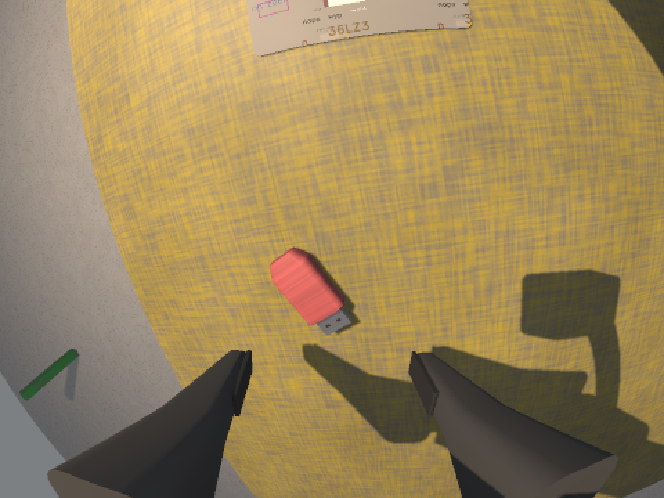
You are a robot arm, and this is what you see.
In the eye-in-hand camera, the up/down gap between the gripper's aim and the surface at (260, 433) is 10 cm down.
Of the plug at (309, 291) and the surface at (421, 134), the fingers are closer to the plug at (309, 291).
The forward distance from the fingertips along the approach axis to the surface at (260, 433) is 6 cm.
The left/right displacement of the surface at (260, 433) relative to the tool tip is 4 cm to the left.
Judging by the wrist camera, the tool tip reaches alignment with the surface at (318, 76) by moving up.
